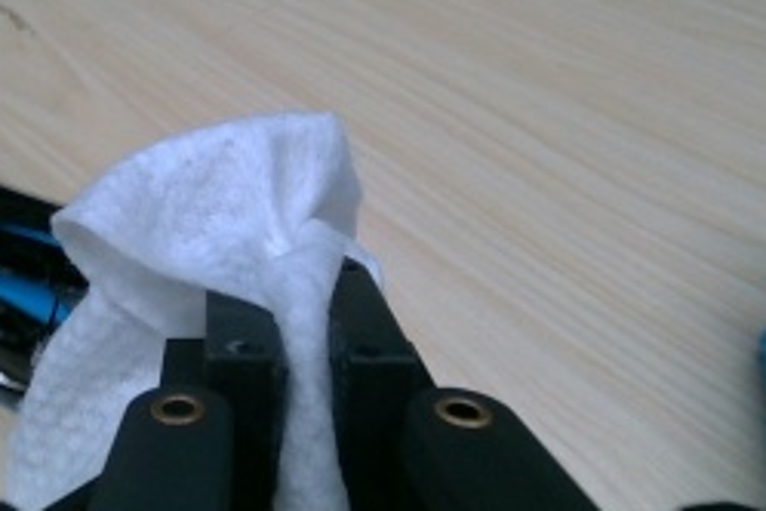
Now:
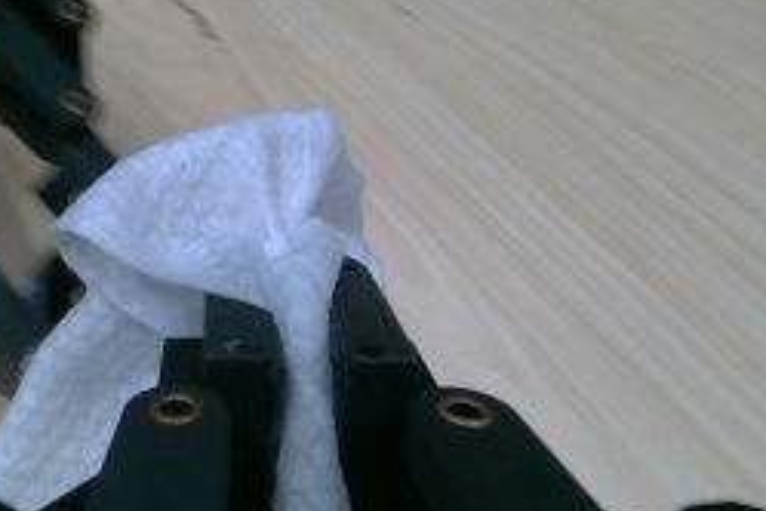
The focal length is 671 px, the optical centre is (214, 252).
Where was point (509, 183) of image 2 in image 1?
[270, 97]
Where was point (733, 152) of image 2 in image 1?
[445, 53]
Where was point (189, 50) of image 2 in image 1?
[3, 38]
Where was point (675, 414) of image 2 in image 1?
[396, 232]
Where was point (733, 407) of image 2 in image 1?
[439, 221]
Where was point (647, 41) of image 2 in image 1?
out of view
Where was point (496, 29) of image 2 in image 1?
out of view
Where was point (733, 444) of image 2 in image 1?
[438, 245]
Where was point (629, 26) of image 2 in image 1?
out of view
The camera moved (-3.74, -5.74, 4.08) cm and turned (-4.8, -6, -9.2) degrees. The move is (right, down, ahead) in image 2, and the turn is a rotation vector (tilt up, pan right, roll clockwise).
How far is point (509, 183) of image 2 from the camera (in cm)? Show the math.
Match in image 1: (270, 97)
Lens distortion: small
Corrected for the turn = (270, 97) rotated by (4.8, 6, 9.2) degrees = (373, 51)
Disparity in x = 373 - 509 = -136 px
Pixels from centre = 373 - 214 = 159 px
Depth = (focal length * move right - pixels from centre * move ahead) / disparity = (671 * (-3.74) - 159 * 4.08) / (-136) = (-2509.54 - 648.72) / (-136) = -3158.26 / (-136) = 23.2 cm
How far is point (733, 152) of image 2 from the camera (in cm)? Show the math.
Match in image 1: (445, 53)
Lens distortion: small
Corrected for the turn = (445, 53) rotated by (4.8, 6, 9.2) degrees = (571, 28)
Disparity in x = 571 - 733 = -162 px
Pixels from centre = 571 - 214 = 357 px
Depth = (focal length * move right - pixels from centre * move ahead) / disparity = (671 * (-3.74) - 357 * 4.08) / (-162) = (-2509.54 - 1456.56) / (-162) = -3966.1 / (-162) = 24.5 cm
